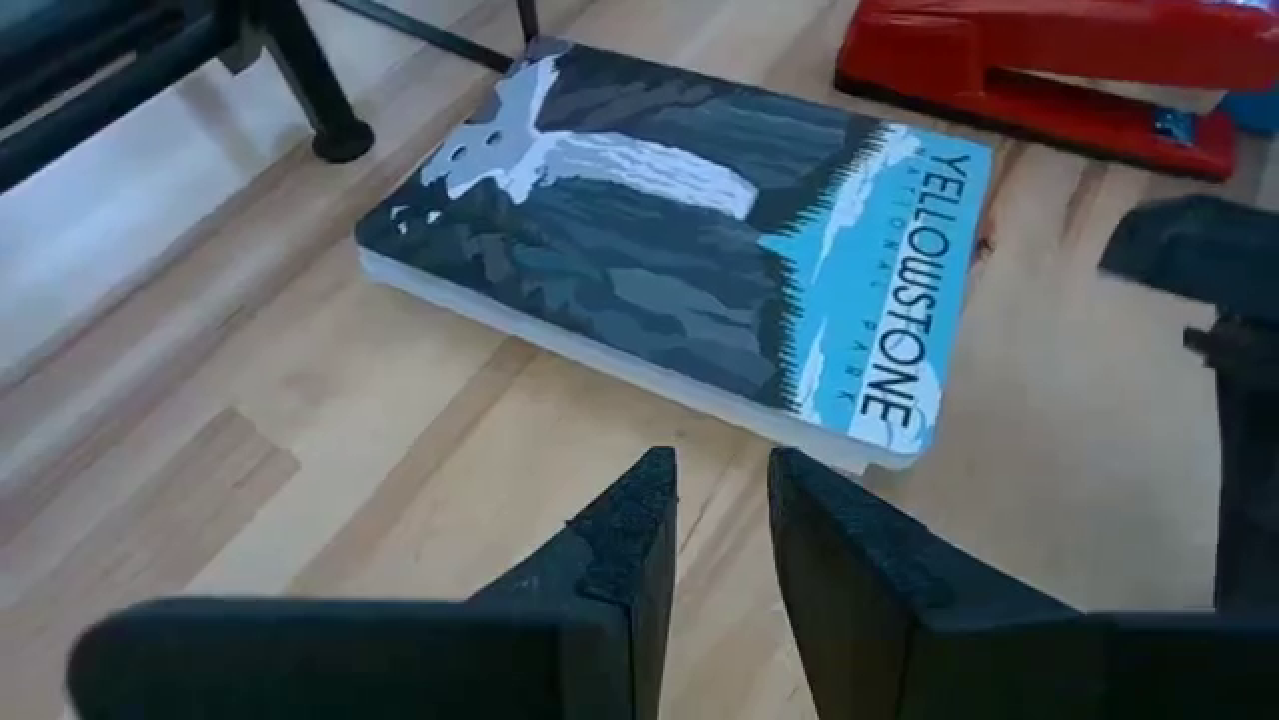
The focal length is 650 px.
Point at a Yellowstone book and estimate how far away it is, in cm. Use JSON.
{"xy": [680, 261], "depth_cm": 23.8}
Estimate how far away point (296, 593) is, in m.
0.208
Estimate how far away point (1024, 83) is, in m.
0.304
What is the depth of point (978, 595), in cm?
5.9
